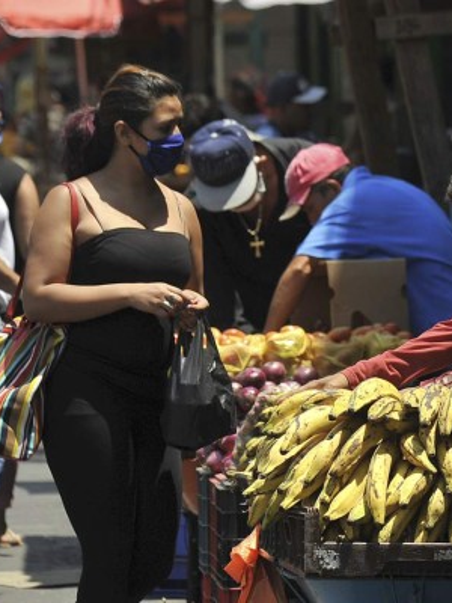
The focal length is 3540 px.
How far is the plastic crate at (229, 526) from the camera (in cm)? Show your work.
Edge pixels: (227, 479), (229, 587)
Real span ≈ 31.5 cm
Apparent span = √((229 − 227)² + (587 − 479)²) = 108 px
Depth = focal length × real span / apparent span = 3540 × 31.5 / 108 = 1032.5 cm
